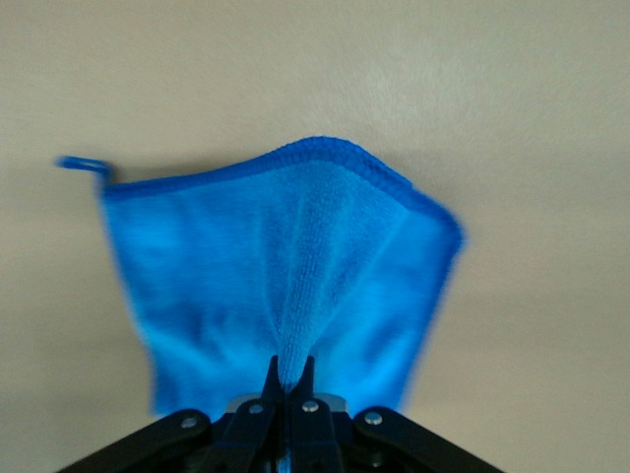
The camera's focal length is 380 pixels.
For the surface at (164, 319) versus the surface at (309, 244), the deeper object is the surface at (164, 319).
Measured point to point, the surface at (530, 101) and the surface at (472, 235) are 0.073 meters apart.
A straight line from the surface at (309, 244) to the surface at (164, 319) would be 0.102 meters long.
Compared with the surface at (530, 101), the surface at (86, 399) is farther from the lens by 0.039 meters.
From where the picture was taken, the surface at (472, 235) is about 0.206 meters away.
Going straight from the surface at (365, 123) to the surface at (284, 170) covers 0.049 meters.
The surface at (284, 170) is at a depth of 0.183 meters.
